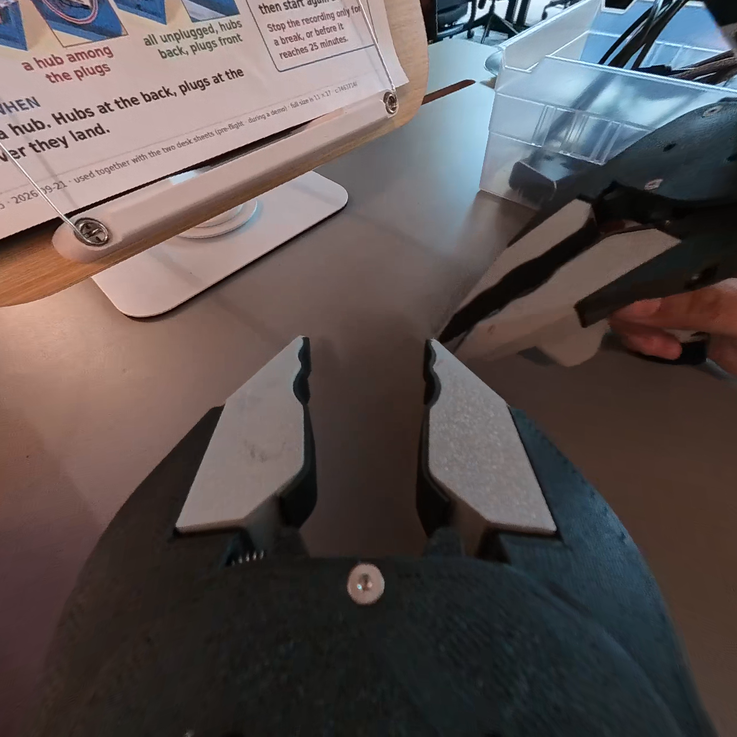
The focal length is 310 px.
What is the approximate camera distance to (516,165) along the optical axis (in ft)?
0.888

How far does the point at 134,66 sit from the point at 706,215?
246 millimetres

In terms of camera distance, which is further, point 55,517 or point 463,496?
point 55,517

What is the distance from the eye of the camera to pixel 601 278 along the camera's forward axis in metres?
0.129

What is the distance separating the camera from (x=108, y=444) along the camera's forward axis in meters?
0.179

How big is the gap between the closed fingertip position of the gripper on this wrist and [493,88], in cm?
52.4

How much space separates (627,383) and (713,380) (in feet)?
0.173

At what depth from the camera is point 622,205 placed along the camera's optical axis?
0.148 m

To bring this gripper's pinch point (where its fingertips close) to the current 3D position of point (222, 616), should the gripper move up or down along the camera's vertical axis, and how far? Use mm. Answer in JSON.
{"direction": "down", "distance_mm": 52}

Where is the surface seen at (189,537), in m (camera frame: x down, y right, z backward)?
(0.033, -0.035, -0.060)

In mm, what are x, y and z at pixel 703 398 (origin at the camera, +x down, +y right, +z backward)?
(18, 201, -186)

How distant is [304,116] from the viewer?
0.184m

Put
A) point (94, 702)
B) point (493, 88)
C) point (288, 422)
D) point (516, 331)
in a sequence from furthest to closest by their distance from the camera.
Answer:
point (493, 88) > point (516, 331) > point (288, 422) > point (94, 702)

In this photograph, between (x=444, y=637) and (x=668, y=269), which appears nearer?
(x=444, y=637)

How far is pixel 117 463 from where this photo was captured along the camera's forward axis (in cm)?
17.3

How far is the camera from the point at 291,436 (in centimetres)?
8.2

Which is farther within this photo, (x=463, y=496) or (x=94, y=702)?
(x=463, y=496)

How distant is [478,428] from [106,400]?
0.731 ft

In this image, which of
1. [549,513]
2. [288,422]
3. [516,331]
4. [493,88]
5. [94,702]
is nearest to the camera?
[94,702]

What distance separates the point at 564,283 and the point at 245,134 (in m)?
0.181

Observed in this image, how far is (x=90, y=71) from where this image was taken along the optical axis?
13.2 cm

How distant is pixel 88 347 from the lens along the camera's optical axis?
8.48 inches

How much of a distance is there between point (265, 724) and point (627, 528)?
18.2cm

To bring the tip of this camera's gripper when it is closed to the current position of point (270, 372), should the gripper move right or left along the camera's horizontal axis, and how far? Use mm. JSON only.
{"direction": "left", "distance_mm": 34}

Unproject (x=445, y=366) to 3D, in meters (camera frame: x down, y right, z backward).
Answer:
(-0.001, 0.027, -0.110)

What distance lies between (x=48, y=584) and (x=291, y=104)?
0.275 m

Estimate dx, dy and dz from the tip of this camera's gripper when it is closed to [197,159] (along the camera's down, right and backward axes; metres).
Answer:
(-0.091, -0.087, -0.005)
